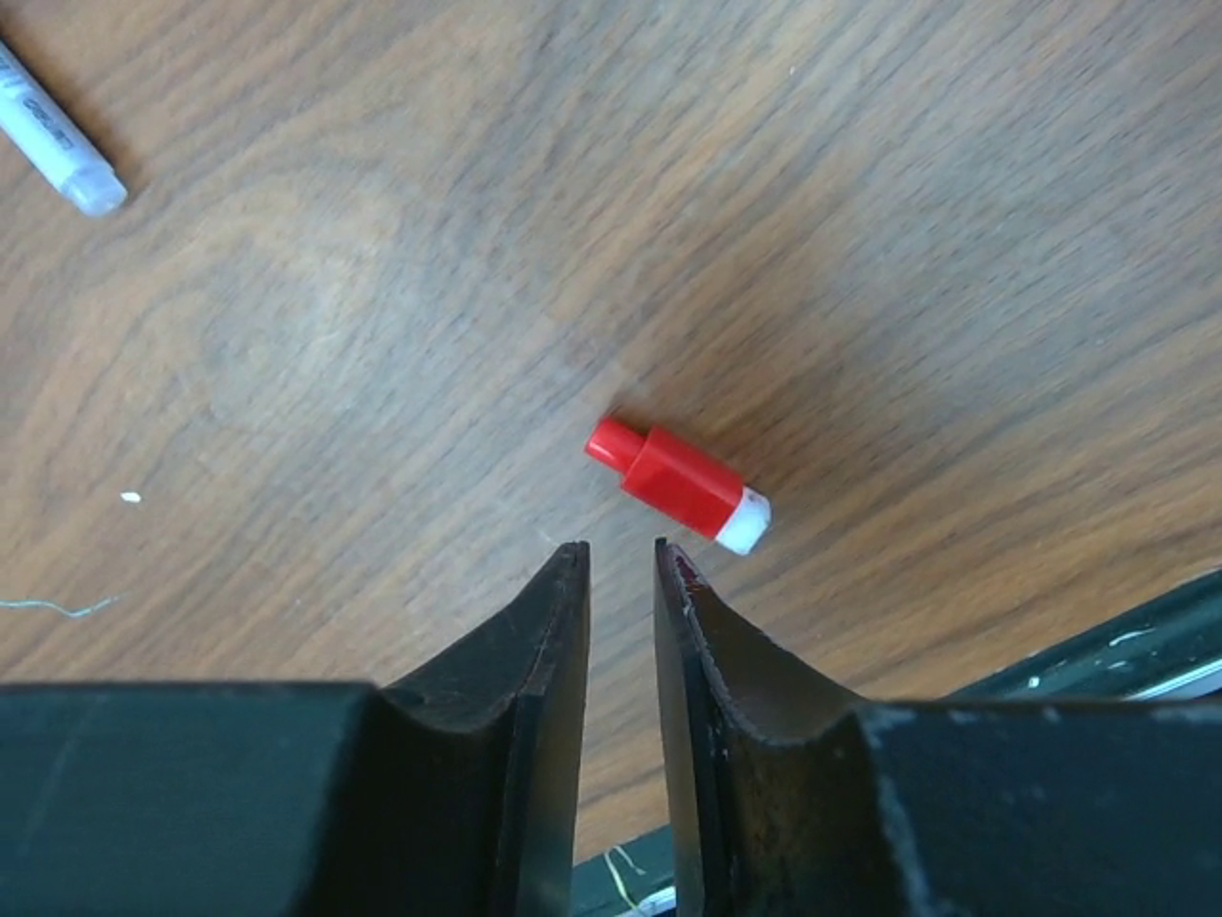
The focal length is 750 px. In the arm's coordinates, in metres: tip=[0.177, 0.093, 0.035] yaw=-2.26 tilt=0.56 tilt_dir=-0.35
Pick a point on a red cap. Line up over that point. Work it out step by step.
Red cap: at (678, 488)
Where the gripper would land: (642, 512)
Error right in the image ~ 0.010 m
Error up in the image ~ 0.010 m
Image right, in the arm's axes = (cos(yaw), sin(yaw)) = (cos(-2.26), sin(-2.26)) = (-0.636, -0.772)
Image up, in the arm's axes = (-sin(yaw), cos(yaw)) = (0.772, -0.636)
Move = error right * image right + error up * image up = 0.010 * (-0.636, -0.772) + 0.010 * (0.772, -0.636) = (0.001, -0.014) m
Goal = tip + move = (0.177, 0.093) + (0.001, -0.014) = (0.178, 0.079) m
Distance to move = sqrt(0.001**2 + (-0.014)**2) = 0.014 m
Lined up already (within 0.02 m)? 0.014 < 0.02, so yes
